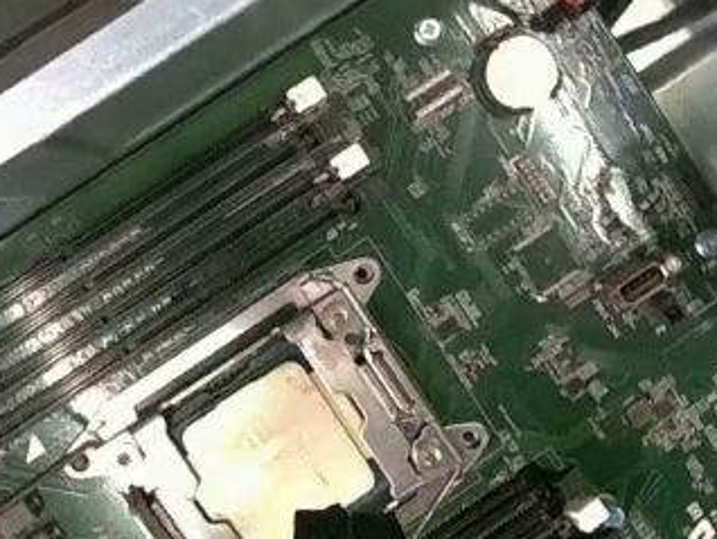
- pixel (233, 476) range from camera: 24.5 centimetres
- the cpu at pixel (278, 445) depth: 24.5 centimetres
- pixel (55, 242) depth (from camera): 23.9 centimetres
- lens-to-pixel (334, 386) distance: 24.6 centimetres
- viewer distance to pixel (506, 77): 24.6 centimetres
